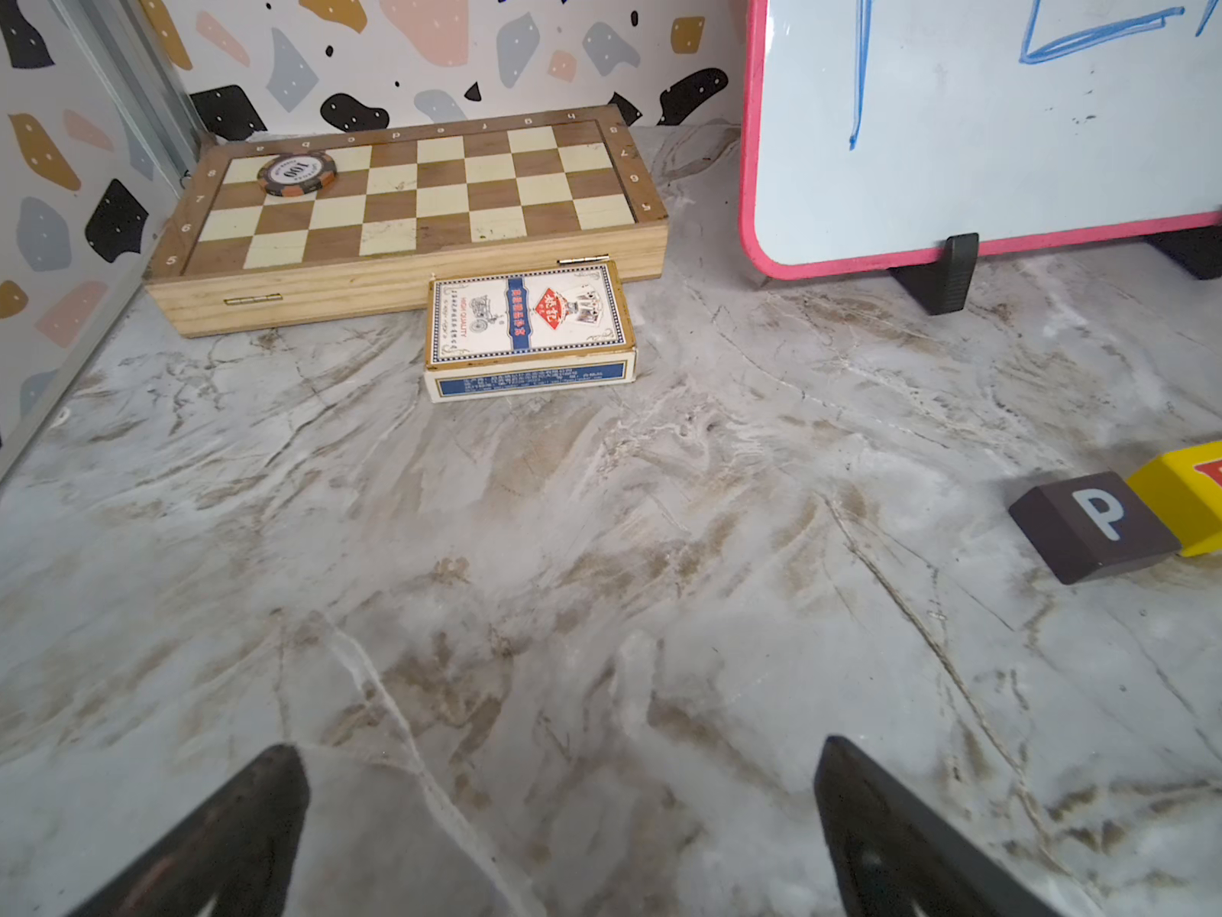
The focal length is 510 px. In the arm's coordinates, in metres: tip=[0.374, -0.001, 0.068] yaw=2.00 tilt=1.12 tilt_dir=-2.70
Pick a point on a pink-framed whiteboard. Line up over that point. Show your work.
Pink-framed whiteboard: pixel (994, 150)
Where the gripper would land: (568, 811)
Error right in the picture ≈ 0.182 m
Error up in the picture ≈ 0.213 m
Picture right, in the arm's axes = (cos(yaw), sin(yaw)) = (cos(2.00), sin(2.00)) = (-0.416, 0.909)
Picture up, in the arm's axes = (-sin(yaw), cos(yaw)) = (-0.909, -0.416)
Move = error right × picture right + error up × picture up = 0.182 × (-0.416, 0.909) + 0.213 × (-0.909, -0.416) = (-0.269, 0.077) m
New position = tip + move = (0.374, -0.001) + (-0.269, 0.077) = (0.105, 0.076) m
Length of the move = √((-0.269)² + 0.077²) = 0.280 m
Lined up to begin with (within 0.02 m)? 0.280 ≥ 0.02, so no
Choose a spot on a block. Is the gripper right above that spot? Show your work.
Block: pixel (1085, 520)
Where the gripper would land: (568, 811)
Error right in the picture ≈ 0.170 m
Error up in the picture ≈ 0.073 m
Picture right, in the arm's axes = (cos(yaw), sin(yaw)) = (cos(2.00), sin(2.00)) = (-0.416, 0.909)
Picture up, in the arm's axes = (-sin(yaw), cos(yaw)) = (-0.909, -0.416)
Move = error right × picture right + error up × picture up = 0.170 × (-0.416, 0.909) + 0.073 × (-0.909, -0.416) = (-0.137, 0.124) m
New position = tip + move = (0.374, -0.001) + (-0.137, 0.124) = (0.237, 0.123) m
Length of the move = √((-0.137)² + 0.124²) = 0.185 m
Lined up (within 0.02 m)? 0.185 ≥ 0.02, so no
